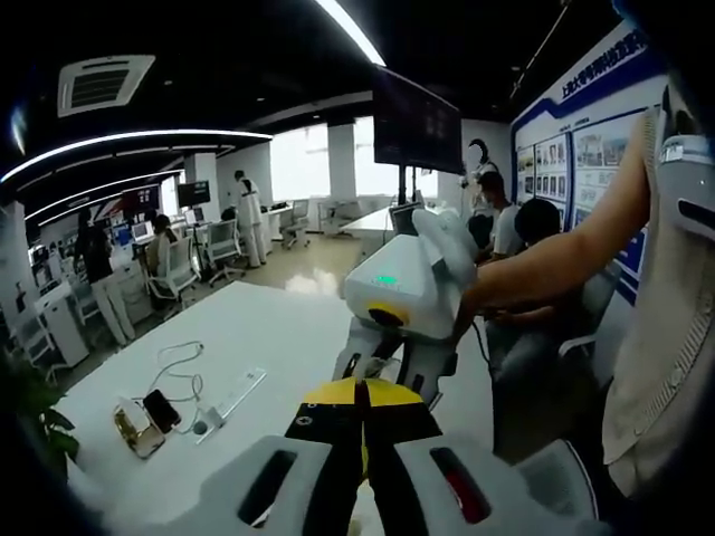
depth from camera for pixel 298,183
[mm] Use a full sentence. From the viewpoint of this photo, pixel 298,183 is 5235 mm away.
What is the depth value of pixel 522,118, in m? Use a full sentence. From where the picture was taken, pixel 522,118 is about 2.692 m away.
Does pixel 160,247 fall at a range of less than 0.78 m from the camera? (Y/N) N
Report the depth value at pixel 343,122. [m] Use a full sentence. In this image, the depth of pixel 343,122 is roughly 4.479 m.
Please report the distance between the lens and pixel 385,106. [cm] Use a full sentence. Relative to the camera, pixel 385,106 sits at a depth of 64.9 cm.
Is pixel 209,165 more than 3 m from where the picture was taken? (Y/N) Y
